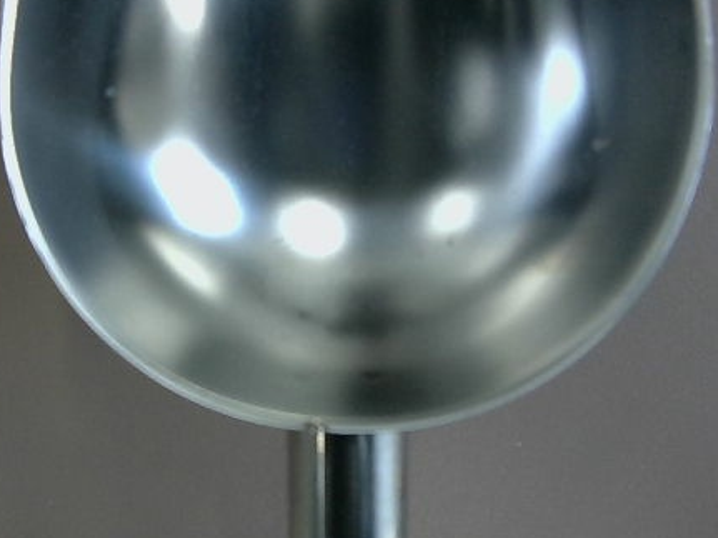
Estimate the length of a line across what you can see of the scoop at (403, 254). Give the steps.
Actual size: about 8.5 cm
Edges: (40, 254), (663, 254)
Size in the image = 663 - 40 = 623 px
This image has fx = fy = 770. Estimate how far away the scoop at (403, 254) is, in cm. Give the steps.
Distance = focal length * actual size / size in the image = 770 * 8.5 / 623 = 10.5 cm
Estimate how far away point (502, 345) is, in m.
0.10
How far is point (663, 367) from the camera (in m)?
0.21
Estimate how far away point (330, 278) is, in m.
0.11
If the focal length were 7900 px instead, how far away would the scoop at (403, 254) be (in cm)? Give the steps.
Distance = focal length * actual size / size in the image = 7900 * 8.5 / 623 = 107.8 cm
